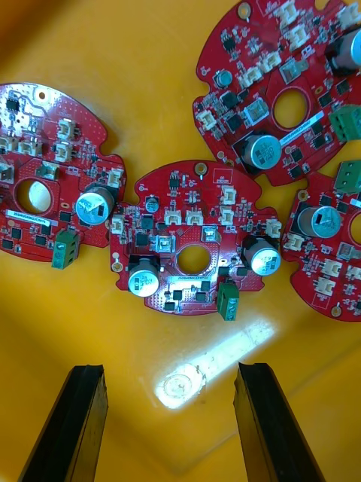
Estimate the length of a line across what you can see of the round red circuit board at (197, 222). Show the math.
Physical size ≈ 8.9 cm
Edge pixels: (168, 311), (217, 163)
Size in pixels = √((217 - 168)² + (311 - 163)²) = 156 px
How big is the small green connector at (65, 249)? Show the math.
Physical size ≈ 2.0 cm
Edge pixels: (63, 268), (68, 231)
Size in pixels = √((68 - 63)² + (268 - 231)²) = 37 px
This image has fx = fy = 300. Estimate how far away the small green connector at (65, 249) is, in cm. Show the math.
Depth = focal length × physical size / size in pixels = 300 × 2.0 / 37 = 16.2 cm
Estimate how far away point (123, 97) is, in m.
0.154
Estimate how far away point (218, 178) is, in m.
0.151
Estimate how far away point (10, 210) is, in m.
0.158
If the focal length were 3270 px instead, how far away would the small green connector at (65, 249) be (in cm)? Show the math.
Depth = focal length × physical size / size in pixels = 3270 × 2.0 / 37 = 176.8 cm
